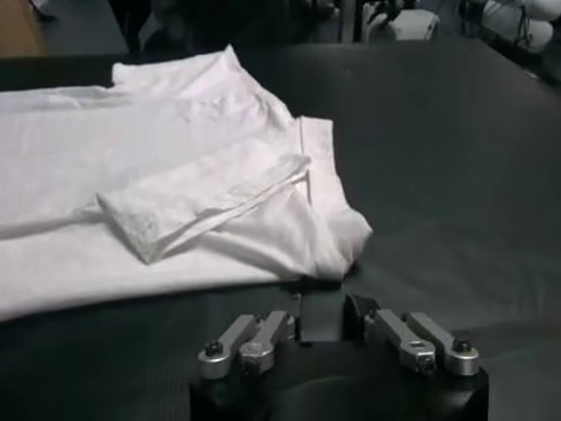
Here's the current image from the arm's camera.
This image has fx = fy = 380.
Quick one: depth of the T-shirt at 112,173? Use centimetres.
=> 34.2 centimetres
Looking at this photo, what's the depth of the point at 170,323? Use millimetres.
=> 233 millimetres
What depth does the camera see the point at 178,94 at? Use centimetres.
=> 44.4 centimetres
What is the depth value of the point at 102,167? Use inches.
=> 13.8 inches
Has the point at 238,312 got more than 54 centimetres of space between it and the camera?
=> No
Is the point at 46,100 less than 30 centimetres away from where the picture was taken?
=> No
